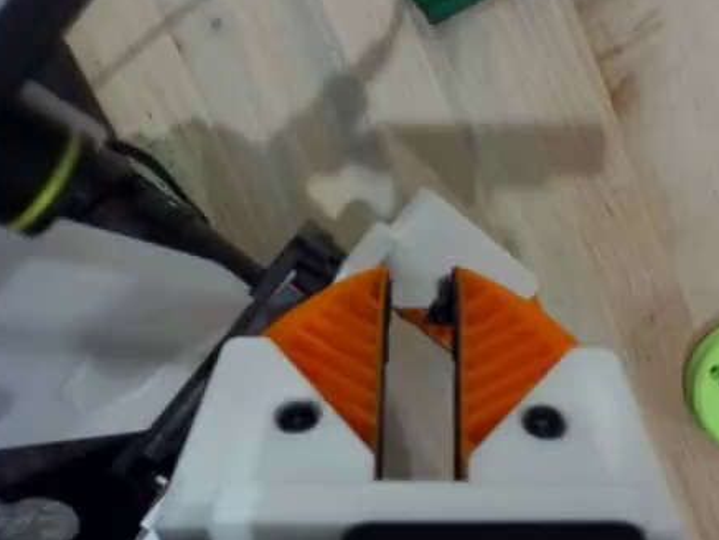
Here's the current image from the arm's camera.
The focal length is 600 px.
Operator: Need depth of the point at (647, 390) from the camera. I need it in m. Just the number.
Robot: 0.391
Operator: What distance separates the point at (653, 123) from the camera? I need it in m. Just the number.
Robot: 0.360
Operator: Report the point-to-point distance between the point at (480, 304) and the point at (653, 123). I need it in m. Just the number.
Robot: 0.267
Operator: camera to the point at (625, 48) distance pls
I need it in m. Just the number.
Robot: 0.354
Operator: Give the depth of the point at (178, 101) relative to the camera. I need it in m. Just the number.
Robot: 0.387
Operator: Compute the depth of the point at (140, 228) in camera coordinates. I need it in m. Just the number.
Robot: 0.204
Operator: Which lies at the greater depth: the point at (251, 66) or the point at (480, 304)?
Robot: point at (251, 66)
